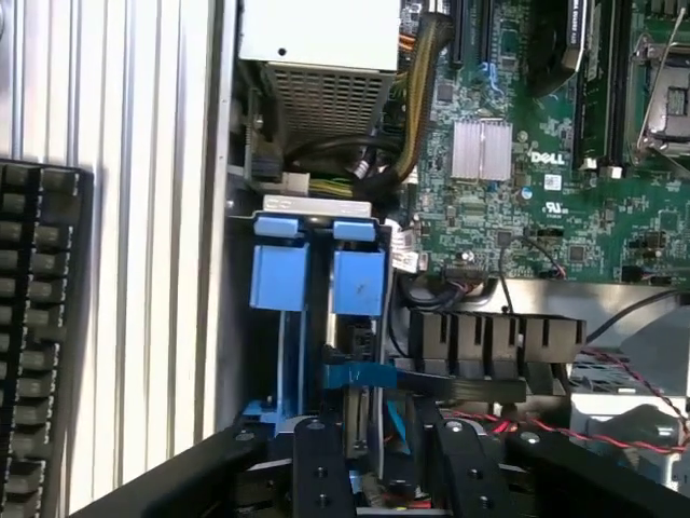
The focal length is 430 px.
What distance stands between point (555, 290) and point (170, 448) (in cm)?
33.5

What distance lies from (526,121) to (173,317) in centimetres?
31.5

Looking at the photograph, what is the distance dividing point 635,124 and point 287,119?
276mm

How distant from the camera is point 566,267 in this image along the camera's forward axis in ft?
1.07

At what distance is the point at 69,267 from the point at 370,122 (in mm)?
240

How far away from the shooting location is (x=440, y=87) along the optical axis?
316 millimetres

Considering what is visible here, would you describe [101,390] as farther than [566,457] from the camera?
Yes

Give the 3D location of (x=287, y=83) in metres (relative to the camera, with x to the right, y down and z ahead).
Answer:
(-0.025, -0.079, 0.185)

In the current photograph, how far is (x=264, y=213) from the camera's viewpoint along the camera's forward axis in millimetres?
177

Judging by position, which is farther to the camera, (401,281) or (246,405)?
(401,281)

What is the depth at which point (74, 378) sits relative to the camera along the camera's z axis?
0.33m

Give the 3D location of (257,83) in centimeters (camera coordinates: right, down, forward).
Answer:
(-3.9, -8.1, 18.9)

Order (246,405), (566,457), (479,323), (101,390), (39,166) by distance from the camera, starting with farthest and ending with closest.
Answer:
(101,390)
(39,166)
(479,323)
(246,405)
(566,457)

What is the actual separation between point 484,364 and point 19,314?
314 millimetres

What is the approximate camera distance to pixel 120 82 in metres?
0.33

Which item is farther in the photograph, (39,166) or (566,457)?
(39,166)

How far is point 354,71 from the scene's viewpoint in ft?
0.56

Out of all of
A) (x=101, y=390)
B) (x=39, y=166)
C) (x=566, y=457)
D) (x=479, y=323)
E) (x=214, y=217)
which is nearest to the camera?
(x=566, y=457)

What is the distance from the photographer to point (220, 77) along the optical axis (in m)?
0.16

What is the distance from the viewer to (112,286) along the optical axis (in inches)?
13.03

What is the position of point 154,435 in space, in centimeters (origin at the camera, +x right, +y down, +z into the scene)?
(-15.3, 13.9, 34.0)

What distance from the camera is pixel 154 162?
1.088ft

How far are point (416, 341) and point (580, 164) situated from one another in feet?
0.62
